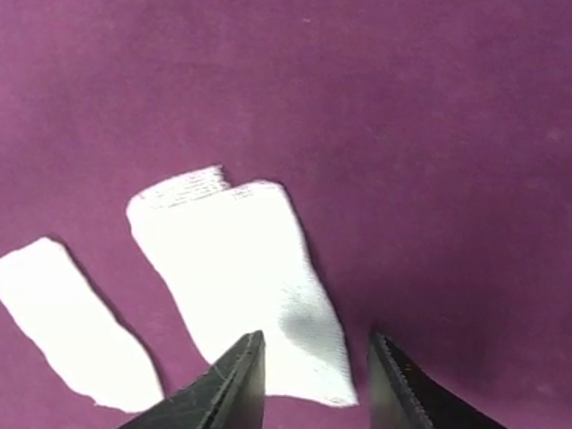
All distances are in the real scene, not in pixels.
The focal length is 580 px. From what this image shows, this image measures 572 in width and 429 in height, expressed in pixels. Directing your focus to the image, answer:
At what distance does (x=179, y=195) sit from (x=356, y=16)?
0.07 m

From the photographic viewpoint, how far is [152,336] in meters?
0.19

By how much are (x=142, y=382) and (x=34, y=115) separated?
95mm

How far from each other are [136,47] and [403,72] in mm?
61

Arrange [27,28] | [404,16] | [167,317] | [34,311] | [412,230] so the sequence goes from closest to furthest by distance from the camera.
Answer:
[404,16] < [412,230] < [27,28] < [167,317] < [34,311]

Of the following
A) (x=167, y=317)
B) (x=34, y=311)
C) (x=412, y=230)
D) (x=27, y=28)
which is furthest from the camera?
(x=34, y=311)

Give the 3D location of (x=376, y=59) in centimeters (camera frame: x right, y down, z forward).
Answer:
(1.7, -2.9, 11.1)

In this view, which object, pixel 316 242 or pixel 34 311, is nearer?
pixel 316 242

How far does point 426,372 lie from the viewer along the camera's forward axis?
0.14 metres

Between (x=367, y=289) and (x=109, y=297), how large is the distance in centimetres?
9.0

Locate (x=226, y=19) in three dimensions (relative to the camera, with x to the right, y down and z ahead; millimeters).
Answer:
(-12, -39, 121)

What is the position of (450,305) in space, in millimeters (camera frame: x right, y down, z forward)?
(38, 21, 130)

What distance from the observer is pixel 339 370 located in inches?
6.11

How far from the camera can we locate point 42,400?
0.24 metres

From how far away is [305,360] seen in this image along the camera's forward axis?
159 mm

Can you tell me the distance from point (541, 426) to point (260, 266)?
8.1cm

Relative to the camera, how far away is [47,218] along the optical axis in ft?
0.59

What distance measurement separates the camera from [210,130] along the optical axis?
137mm

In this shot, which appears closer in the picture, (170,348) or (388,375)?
(388,375)

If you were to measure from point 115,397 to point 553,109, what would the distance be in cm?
17.9

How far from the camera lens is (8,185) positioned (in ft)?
0.59

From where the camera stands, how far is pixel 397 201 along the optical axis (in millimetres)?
123

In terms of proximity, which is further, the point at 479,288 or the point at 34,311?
the point at 34,311
